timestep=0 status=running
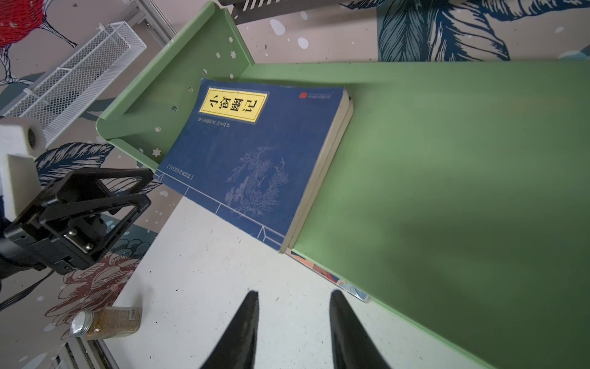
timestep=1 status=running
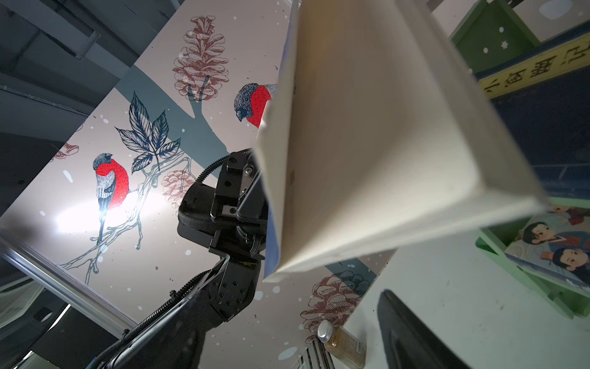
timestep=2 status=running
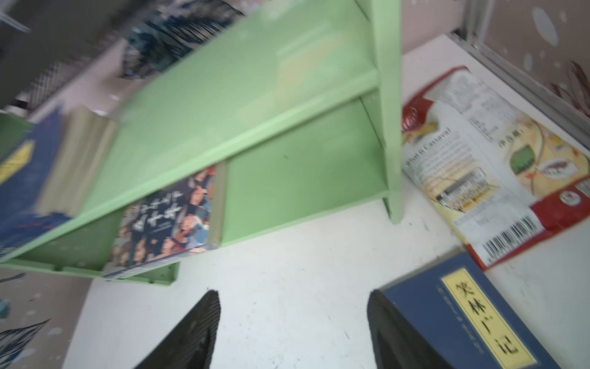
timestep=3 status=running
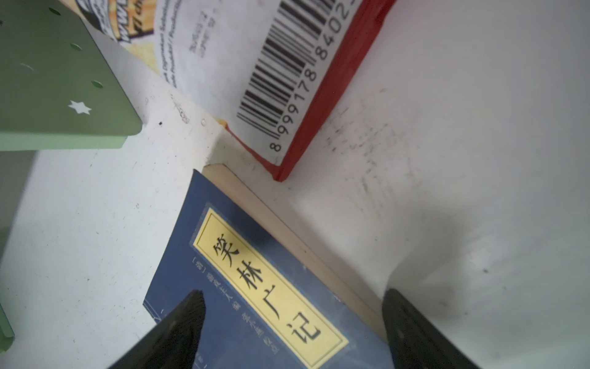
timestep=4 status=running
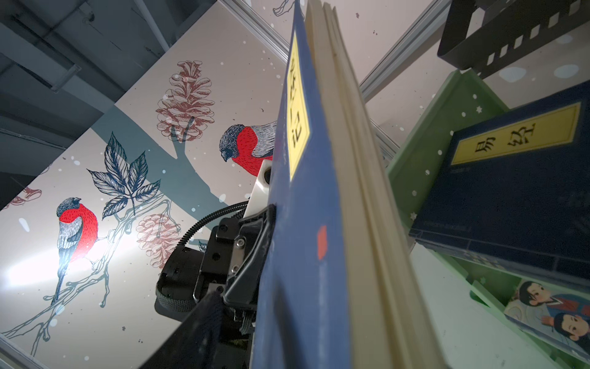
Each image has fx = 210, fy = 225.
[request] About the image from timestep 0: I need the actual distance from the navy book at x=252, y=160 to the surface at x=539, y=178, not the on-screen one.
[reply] Looks like 19.0 centimeters.
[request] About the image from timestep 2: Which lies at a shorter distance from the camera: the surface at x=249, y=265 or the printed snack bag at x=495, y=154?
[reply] the printed snack bag at x=495, y=154
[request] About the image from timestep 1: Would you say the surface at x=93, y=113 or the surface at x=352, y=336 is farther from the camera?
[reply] The surface at x=93, y=113 is the more distant one.
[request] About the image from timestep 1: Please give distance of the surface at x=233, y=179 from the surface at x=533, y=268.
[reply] About 33.7 centimeters, straight-line.
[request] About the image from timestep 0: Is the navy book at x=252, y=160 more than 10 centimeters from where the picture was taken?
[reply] Yep
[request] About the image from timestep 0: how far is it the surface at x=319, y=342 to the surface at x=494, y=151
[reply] The distance is about 36.3 centimeters.
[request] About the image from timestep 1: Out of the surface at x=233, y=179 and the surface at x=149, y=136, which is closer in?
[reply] The surface at x=233, y=179 is nearer.
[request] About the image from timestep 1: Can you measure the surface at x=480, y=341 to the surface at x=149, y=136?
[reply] My estimate is 87.2 centimeters.
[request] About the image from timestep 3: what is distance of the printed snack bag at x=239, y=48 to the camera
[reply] I'd say 7.7 centimeters.
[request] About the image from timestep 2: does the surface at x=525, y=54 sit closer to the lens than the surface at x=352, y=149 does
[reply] Nope
